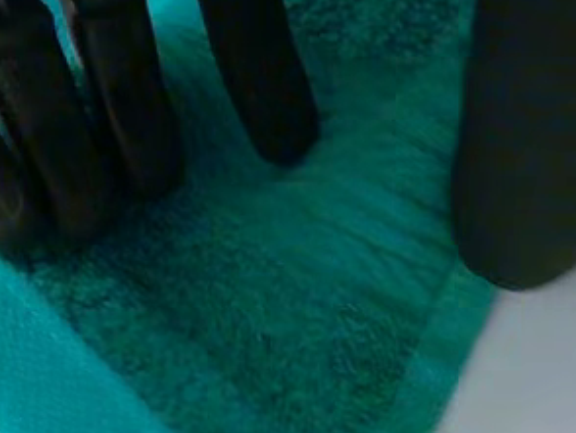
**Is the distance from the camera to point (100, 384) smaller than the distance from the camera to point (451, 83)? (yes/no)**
Yes.

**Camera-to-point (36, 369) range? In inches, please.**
4.8 inches.

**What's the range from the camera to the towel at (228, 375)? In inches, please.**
5.0 inches.

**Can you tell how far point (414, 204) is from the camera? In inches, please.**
5.4 inches.

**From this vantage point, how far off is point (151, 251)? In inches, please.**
5.2 inches.

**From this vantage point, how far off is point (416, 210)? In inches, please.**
5.4 inches.

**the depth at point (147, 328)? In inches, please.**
5.0 inches.

